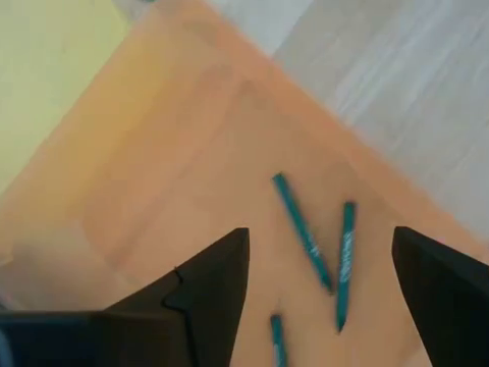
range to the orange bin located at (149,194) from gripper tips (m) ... 0.17
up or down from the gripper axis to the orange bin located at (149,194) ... down
